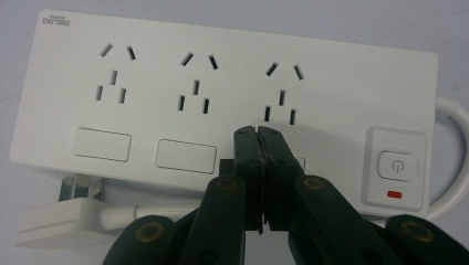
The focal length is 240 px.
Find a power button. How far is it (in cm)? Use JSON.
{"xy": [396, 162], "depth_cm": 11.4}
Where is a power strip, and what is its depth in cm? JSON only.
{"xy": [144, 91], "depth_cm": 12.5}
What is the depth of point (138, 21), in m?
0.129
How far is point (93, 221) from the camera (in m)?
0.115
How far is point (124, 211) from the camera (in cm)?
12.3
